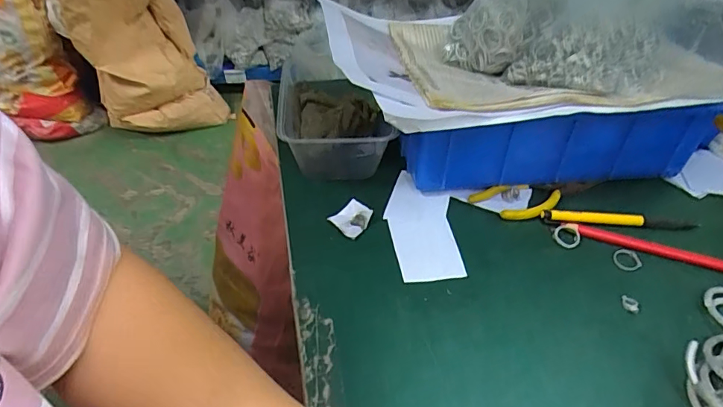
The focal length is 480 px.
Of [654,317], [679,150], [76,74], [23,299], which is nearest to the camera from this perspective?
[23,299]

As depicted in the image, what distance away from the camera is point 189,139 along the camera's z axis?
6.635 feet

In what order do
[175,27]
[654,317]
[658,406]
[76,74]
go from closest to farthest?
[658,406], [654,317], [76,74], [175,27]

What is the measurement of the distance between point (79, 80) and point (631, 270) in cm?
209.2

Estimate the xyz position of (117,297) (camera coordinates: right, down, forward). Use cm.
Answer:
(-13.9, 5.3, 27.1)

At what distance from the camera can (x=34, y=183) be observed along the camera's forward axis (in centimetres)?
20.4

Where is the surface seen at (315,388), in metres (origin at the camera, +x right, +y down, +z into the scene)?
(-0.030, 0.122, 0.312)

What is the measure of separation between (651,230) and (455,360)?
225mm

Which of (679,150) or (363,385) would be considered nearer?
(363,385)

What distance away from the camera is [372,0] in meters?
2.32

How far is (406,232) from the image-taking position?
1.364 feet

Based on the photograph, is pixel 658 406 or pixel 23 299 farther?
pixel 658 406

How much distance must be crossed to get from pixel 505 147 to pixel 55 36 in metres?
1.97

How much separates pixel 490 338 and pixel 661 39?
0.991ft

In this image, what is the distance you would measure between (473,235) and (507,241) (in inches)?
1.21

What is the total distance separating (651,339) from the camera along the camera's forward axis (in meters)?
0.34

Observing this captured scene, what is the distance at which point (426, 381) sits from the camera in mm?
320

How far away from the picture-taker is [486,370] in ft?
1.07

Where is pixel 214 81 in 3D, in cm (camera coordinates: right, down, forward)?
(-72.0, -59.6, 232.6)

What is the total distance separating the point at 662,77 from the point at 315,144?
295 mm

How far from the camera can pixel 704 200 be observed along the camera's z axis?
0.46m

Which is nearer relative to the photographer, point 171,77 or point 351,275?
point 351,275

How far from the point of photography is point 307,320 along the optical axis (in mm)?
349
